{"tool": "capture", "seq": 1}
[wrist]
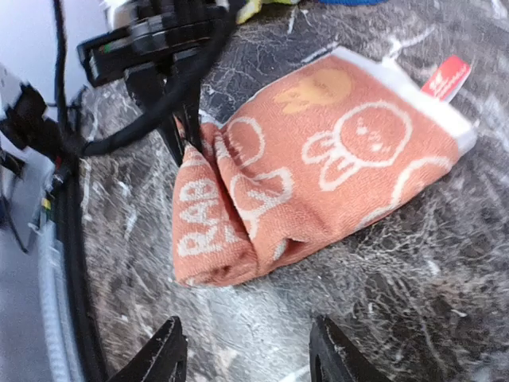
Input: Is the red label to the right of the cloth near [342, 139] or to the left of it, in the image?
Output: Right.
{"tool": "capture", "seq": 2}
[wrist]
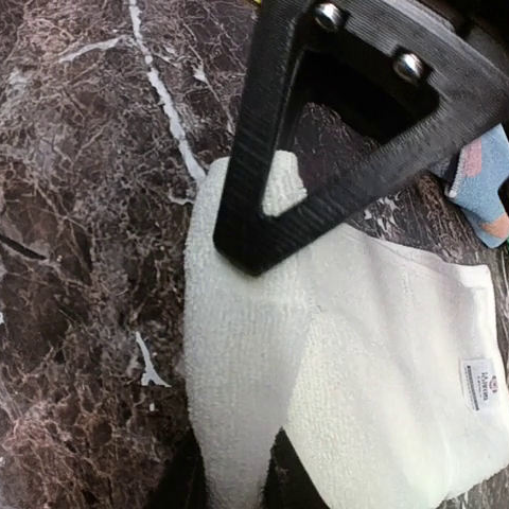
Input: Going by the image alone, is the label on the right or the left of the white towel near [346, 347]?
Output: Right.
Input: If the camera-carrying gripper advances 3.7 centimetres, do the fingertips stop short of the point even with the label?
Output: Yes.
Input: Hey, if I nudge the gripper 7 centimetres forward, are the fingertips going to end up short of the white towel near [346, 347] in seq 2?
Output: No.
